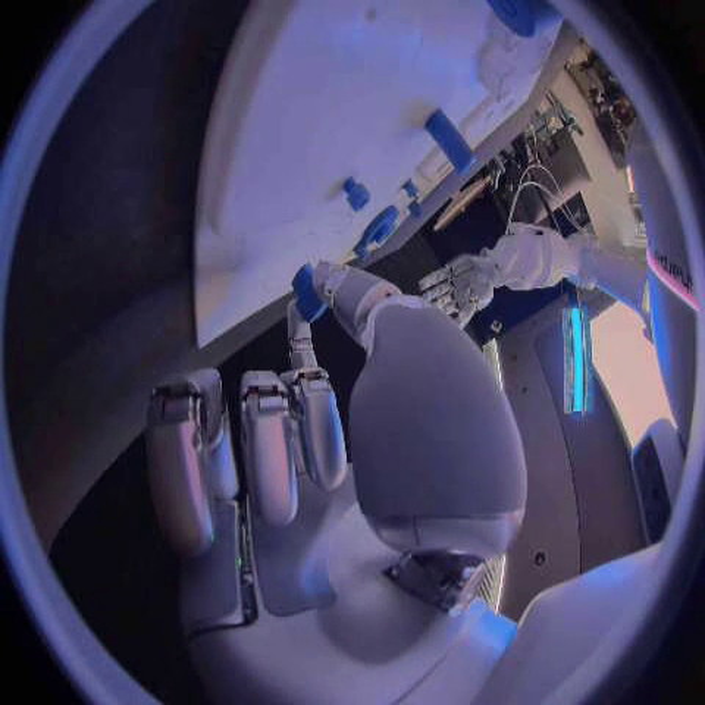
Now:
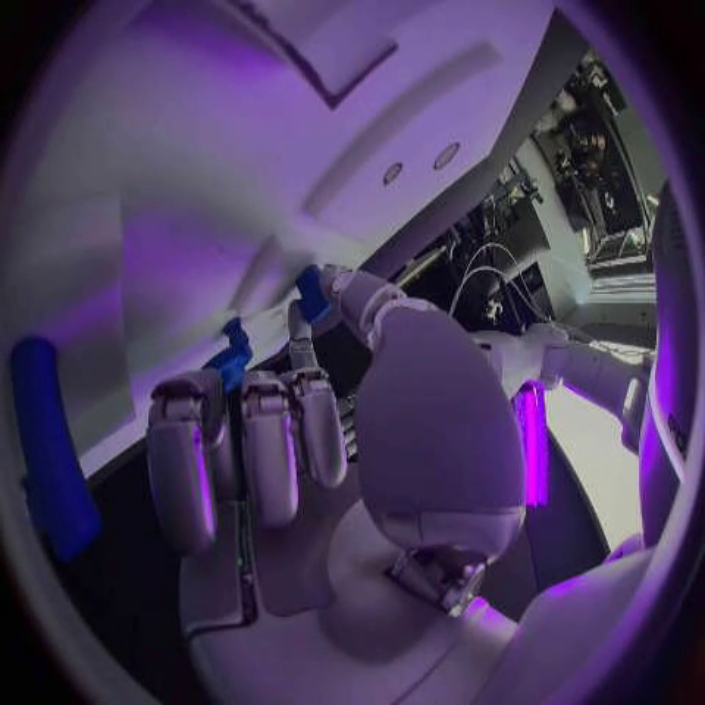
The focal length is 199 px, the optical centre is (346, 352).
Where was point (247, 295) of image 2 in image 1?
[423, 165]
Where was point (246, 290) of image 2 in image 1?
[422, 162]
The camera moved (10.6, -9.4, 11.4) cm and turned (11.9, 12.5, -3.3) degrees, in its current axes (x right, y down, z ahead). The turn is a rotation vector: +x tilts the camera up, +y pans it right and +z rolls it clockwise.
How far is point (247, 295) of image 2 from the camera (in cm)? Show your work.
In image 1: (423, 165)
Lens distortion: too large to triangulate
Estimated depth ≈ 10.3 cm
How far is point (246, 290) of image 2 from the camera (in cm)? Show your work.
In image 1: (422, 162)
Lens distortion: too large to triangulate
Estimated depth ≈ 10.1 cm
